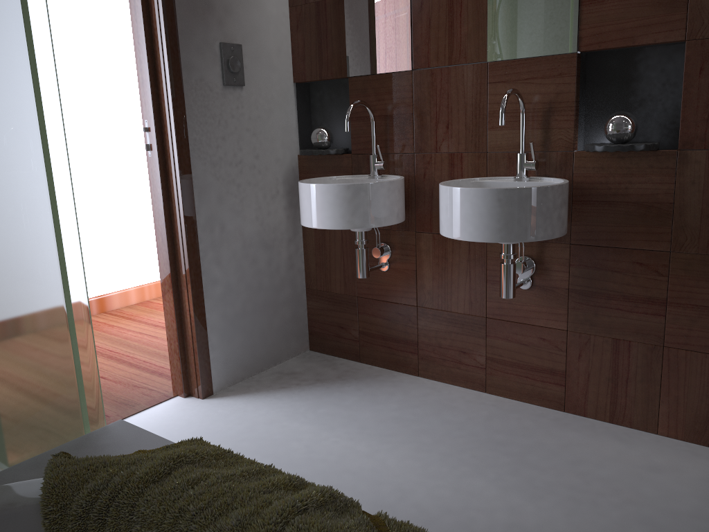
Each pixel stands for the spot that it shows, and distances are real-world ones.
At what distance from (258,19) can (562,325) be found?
1.73 m

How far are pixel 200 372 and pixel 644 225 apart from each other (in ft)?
5.71

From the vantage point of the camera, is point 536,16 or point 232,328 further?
point 232,328

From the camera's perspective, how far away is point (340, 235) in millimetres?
2766

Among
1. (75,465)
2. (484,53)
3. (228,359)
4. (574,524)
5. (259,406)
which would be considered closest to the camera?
(75,465)

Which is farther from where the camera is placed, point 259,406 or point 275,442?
point 259,406

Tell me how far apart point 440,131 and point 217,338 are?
1233 mm

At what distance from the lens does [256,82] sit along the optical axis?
2585 millimetres

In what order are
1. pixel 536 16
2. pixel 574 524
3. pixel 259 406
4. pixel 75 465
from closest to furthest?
pixel 75 465 → pixel 574 524 → pixel 536 16 → pixel 259 406

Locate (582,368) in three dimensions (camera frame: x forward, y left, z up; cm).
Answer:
(220, -82, -37)

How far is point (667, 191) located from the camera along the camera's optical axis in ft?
6.31

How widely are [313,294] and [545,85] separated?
1419 mm

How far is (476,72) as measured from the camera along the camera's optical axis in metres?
2.23

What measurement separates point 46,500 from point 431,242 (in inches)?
69.6

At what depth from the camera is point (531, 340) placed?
2.30 metres

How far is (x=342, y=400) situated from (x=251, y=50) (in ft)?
4.86

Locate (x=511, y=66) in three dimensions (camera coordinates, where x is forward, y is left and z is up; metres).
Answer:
(2.14, -0.55, 0.69)

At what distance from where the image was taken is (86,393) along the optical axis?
1.31 m

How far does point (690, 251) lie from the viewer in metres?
1.92

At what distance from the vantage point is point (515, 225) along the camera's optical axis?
185 centimetres

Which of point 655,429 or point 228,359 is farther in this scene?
point 228,359

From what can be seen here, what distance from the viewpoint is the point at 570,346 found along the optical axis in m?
2.21

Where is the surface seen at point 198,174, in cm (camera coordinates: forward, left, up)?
(239, 61, 36)
